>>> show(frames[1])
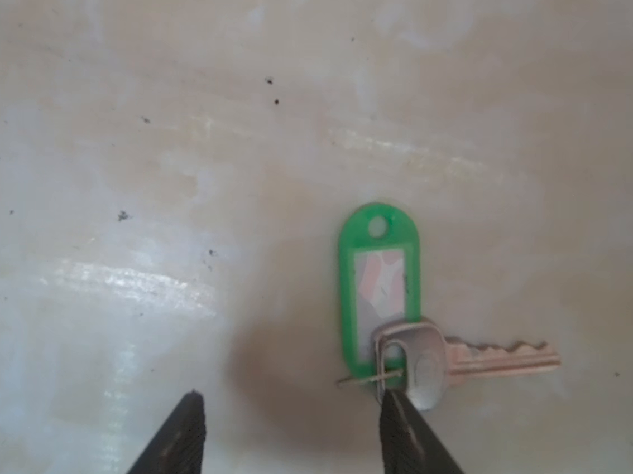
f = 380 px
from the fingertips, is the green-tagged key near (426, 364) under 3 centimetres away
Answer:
Nope
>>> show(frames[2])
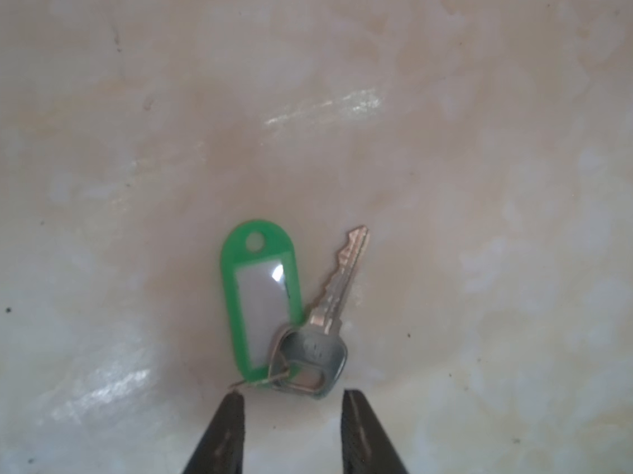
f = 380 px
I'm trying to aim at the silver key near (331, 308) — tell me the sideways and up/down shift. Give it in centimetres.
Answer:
Right by 1.4 centimetres / up by 0.6 centimetres
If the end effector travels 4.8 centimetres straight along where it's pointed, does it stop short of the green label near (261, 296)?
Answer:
Nope
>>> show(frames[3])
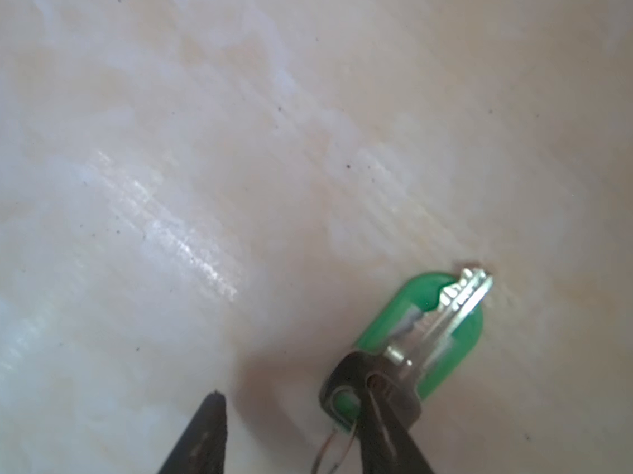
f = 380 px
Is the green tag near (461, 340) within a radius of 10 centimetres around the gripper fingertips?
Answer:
Yep
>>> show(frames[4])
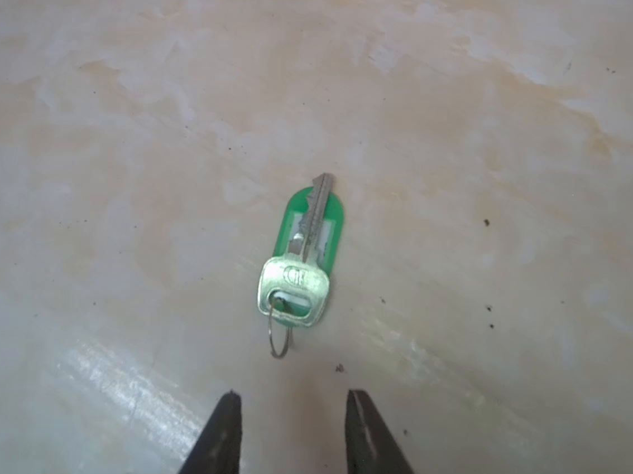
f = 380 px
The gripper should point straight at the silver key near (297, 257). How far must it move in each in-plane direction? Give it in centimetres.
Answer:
Right by 0.4 centimetres / up by 0.9 centimetres
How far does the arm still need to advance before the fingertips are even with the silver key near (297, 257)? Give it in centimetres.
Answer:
Approximately 5.1 centimetres
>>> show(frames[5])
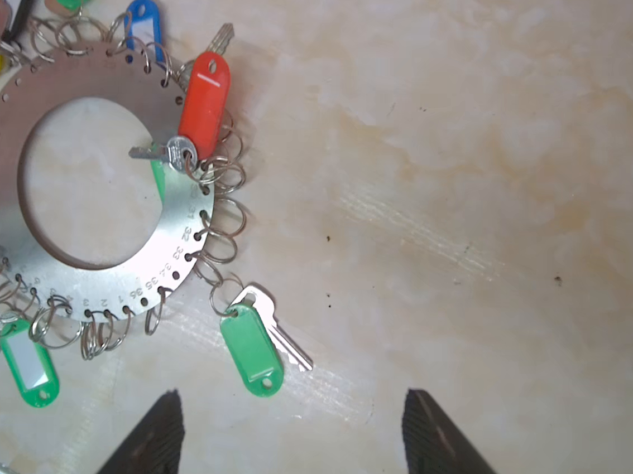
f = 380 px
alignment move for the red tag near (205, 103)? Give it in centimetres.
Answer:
Left by 3.9 centimetres / up by 4.5 centimetres
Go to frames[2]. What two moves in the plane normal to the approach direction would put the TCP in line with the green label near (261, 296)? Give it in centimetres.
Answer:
Left by 0.8 centimetres / up by 1.2 centimetres
